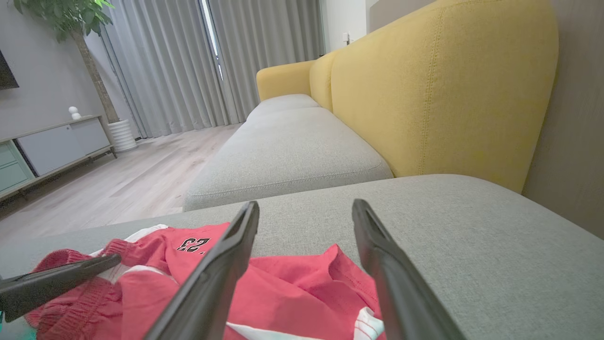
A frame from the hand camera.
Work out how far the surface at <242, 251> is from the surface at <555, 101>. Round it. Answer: 0.7 metres
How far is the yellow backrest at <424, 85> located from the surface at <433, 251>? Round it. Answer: 0.4 metres
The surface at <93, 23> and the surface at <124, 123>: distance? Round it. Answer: 1.0 metres
